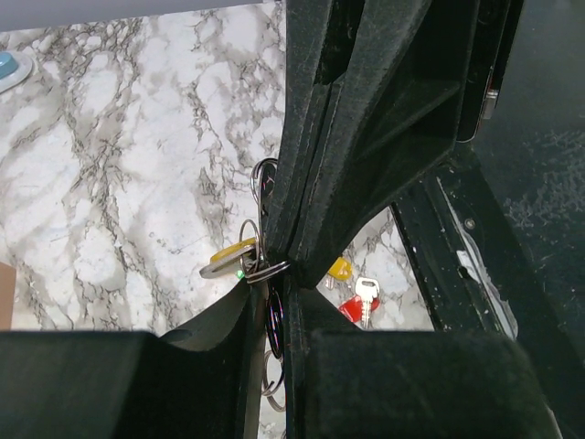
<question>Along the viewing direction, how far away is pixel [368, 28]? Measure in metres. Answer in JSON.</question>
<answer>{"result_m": 0.085}</answer>
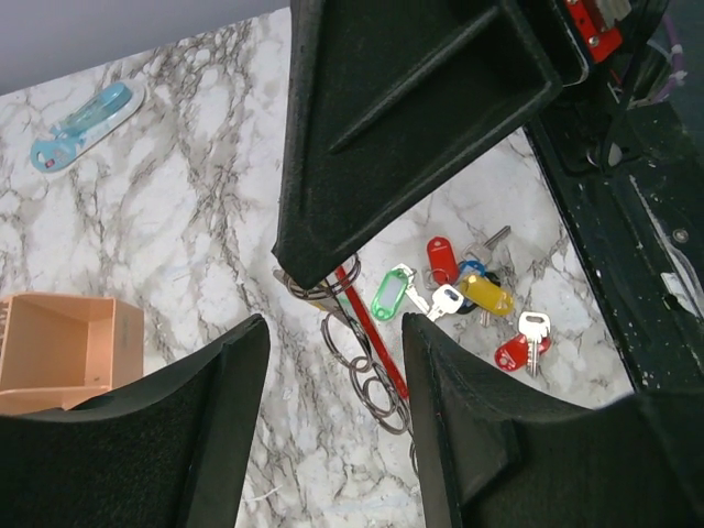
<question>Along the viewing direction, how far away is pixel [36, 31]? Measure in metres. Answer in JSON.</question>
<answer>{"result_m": 0.570}</answer>
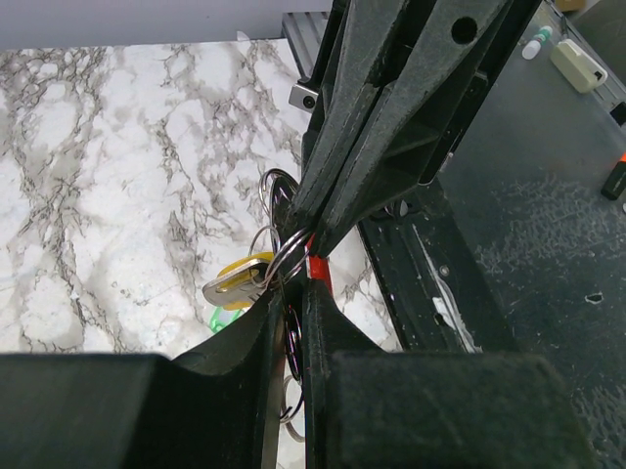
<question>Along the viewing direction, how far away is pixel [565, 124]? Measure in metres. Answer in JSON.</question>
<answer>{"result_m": 0.618}</answer>
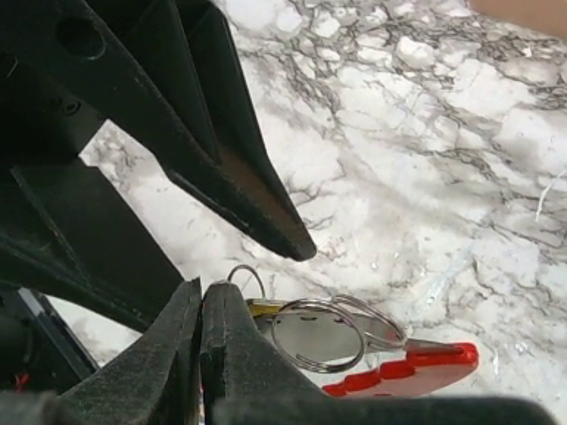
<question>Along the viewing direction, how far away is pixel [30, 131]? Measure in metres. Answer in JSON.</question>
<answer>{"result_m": 0.163}</answer>
